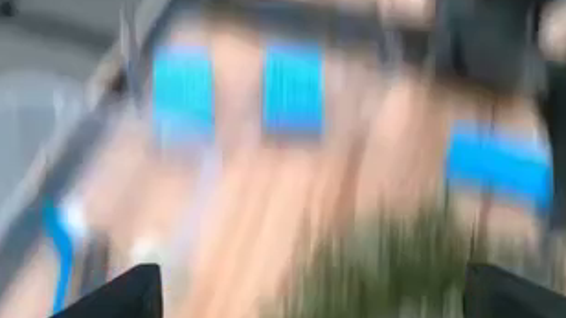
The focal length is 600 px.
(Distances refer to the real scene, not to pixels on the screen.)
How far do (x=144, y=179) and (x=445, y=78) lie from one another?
36.3 centimetres

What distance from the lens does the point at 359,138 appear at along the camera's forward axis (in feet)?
2.080

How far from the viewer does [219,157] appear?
1.966 ft

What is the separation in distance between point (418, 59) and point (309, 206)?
248mm

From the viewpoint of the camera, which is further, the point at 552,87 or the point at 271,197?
the point at 271,197

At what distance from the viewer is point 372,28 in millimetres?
684

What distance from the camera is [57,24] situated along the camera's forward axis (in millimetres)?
1978

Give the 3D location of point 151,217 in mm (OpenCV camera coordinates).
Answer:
(-123, 55, 549)

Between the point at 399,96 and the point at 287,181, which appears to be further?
the point at 399,96

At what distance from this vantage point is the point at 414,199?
59.0 centimetres

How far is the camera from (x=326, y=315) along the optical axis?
0.322 m

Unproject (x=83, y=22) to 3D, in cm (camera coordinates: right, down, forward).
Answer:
(-67.0, -45.5, 199.7)

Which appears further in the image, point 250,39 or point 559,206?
point 250,39

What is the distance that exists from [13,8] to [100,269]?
1794mm

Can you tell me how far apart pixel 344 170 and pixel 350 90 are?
11.0 centimetres

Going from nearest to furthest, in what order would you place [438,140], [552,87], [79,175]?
1. [552,87]
2. [79,175]
3. [438,140]

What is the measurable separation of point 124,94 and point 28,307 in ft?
0.814

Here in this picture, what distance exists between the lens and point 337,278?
13.11 inches

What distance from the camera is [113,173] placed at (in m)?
0.577

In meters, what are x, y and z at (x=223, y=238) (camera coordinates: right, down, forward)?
(-0.055, 0.073, 0.543)

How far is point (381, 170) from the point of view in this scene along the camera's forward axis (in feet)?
1.998

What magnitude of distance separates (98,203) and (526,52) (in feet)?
1.577

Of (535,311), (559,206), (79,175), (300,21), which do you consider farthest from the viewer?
(300,21)
